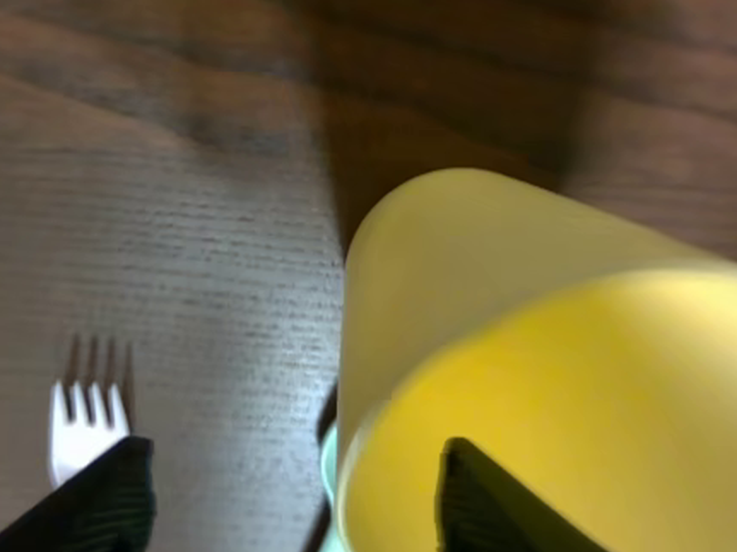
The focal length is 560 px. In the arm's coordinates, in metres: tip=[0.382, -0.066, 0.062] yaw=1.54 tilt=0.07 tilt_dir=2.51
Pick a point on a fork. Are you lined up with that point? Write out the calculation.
Fork: pixel (86, 429)
Where the gripper would land: (275, 290)
Error right in the picture ≈ -0.060 m
Error up in the picture ≈ -0.050 m
Picture right, in the arm's axes = (cos(yaw), sin(yaw)) = (cos(1.54), sin(1.54)) = (0.031, 1.000)
Picture up, in the arm's axes = (-sin(yaw), cos(yaw)) = (-1.000, 0.031)
Move = error right × picture right + error up × picture up = -0.060 × (0.031, 1.000) + (-0.050) × (-1.000, 0.031) = (0.048, -0.062) m
New position = tip + move = (0.382, -0.066) + (0.048, -0.062) = (0.430, -0.128) m
Distance to move = √(0.048² + (-0.062)²) = 0.078 m
Lined up (within 0.02 m)? 0.078 ≥ 0.02, so no
